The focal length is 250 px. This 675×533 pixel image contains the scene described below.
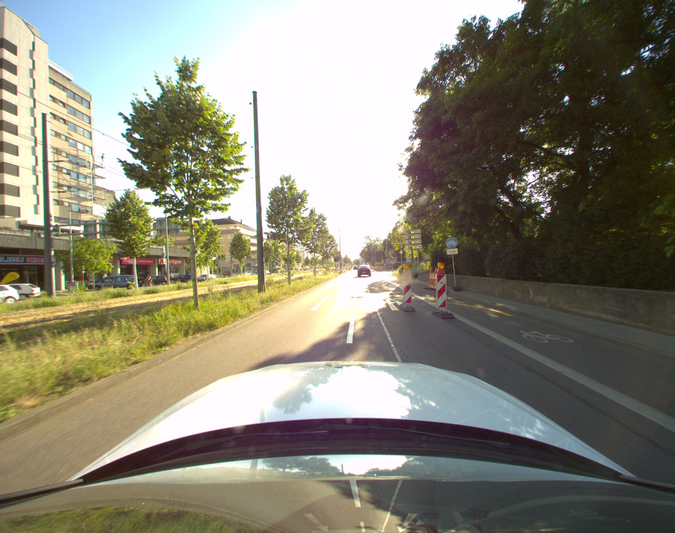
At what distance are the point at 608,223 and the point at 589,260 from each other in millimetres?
1584

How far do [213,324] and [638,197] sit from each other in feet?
37.0

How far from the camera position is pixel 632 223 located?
256 inches

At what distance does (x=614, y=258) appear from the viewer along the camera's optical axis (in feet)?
23.5

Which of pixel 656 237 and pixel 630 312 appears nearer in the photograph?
pixel 630 312

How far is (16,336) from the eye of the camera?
219 inches

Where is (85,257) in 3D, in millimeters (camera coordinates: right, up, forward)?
(-28102, 780, 27655)

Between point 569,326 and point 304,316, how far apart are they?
22.1 ft

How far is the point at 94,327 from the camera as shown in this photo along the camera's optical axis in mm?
6543

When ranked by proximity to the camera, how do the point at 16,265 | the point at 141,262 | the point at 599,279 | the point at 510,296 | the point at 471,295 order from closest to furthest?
the point at 599,279 < the point at 510,296 < the point at 471,295 < the point at 16,265 < the point at 141,262

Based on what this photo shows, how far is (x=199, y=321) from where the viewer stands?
20.4ft

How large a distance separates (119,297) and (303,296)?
11.6 m

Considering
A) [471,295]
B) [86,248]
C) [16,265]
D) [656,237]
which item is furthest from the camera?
[16,265]

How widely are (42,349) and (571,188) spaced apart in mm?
14496

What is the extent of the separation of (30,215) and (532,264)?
57935 mm

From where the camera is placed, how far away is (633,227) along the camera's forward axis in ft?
20.9

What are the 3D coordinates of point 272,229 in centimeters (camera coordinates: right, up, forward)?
(-452, 228, 1630)

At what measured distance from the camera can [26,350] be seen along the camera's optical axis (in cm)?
428

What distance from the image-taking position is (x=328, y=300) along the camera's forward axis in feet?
38.6

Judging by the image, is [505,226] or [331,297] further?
[505,226]

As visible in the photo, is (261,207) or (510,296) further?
(261,207)

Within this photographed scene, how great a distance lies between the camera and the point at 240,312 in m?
7.56

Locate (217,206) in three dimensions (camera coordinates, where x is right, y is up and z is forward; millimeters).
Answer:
(-3829, 1780, 7747)
